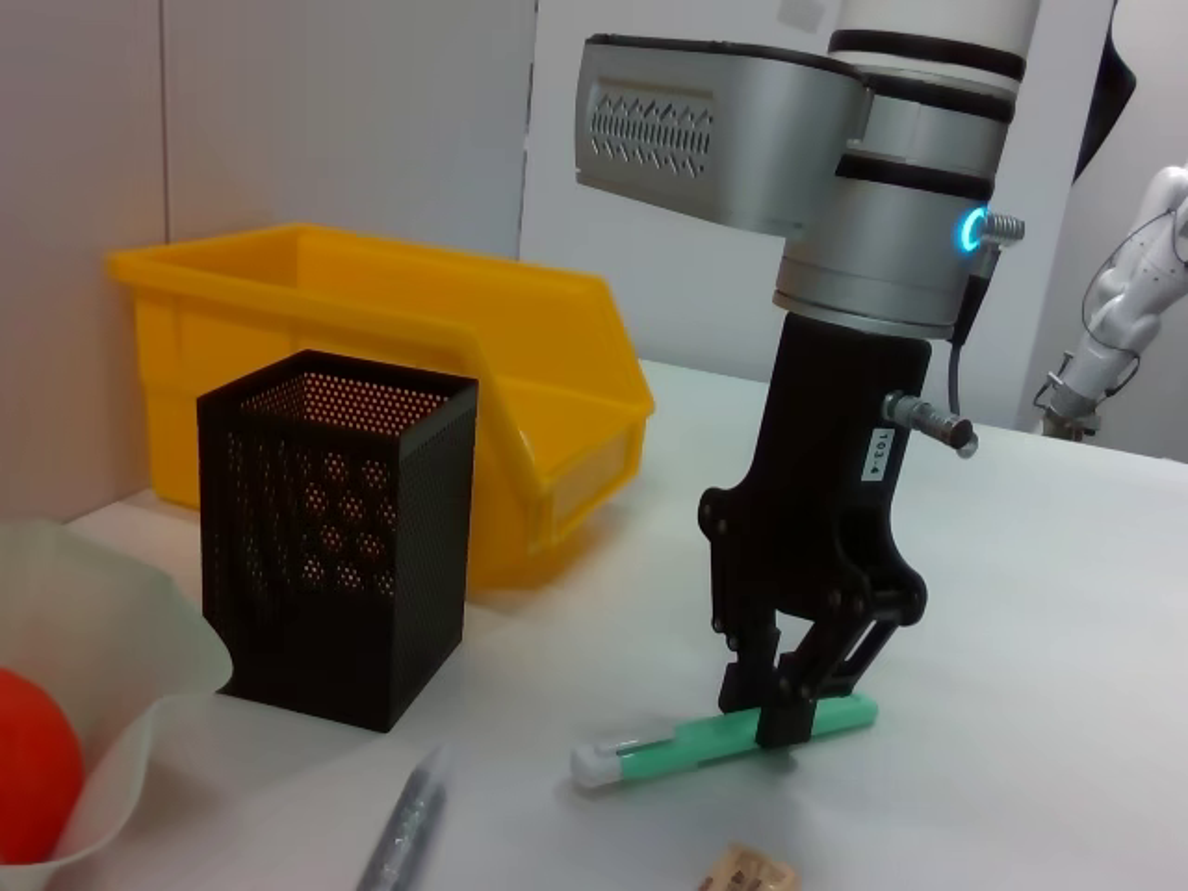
How wide does the pen holder located at 336,539 measure? Side to side, the width of the pen holder located at 336,539 is about 3.8 inches.
Which of the trash can located at 374,316 and the art knife located at 669,752 is at the front, depth-wise? Comparing the trash can located at 374,316 and the art knife located at 669,752, the smaller distance from the camera belongs to the art knife.
